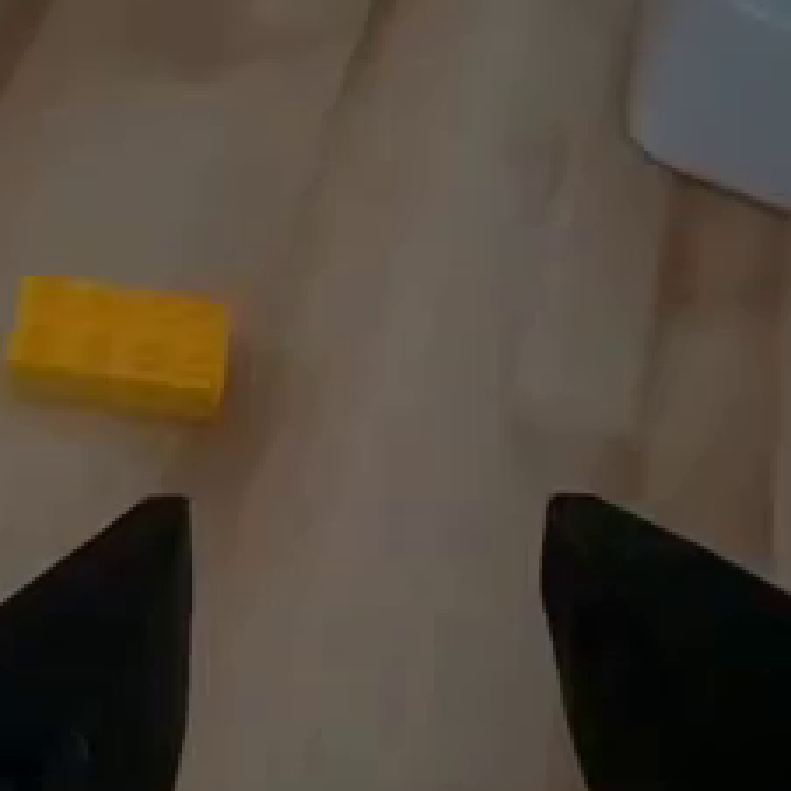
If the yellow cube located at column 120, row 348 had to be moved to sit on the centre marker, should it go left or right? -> right
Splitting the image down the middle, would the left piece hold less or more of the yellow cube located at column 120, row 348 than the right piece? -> more
